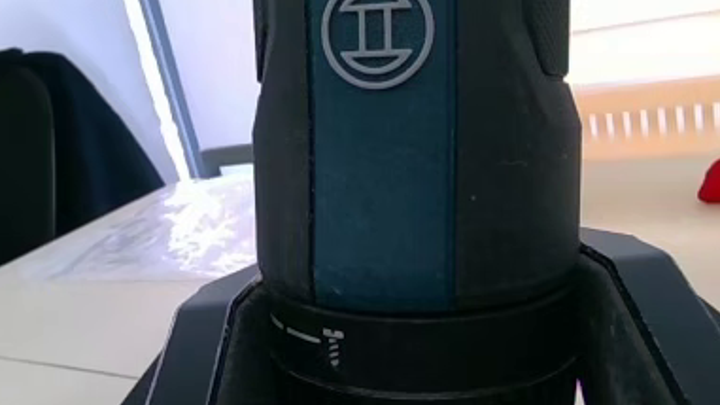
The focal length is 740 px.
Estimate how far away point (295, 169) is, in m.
0.079
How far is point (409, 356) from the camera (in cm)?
7.7
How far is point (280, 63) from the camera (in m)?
0.078
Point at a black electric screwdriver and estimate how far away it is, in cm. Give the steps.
Pixel: (418, 131)
Endpoints: (258, 185), (579, 178)
Size in pixels = √((579 - 258)² + (185 - 178)²) = 321 px
Real size ≈ 3.5 cm
Depth = focal length · real size / size in pixels = 740 · 3.5 / 321 = 8.1 cm
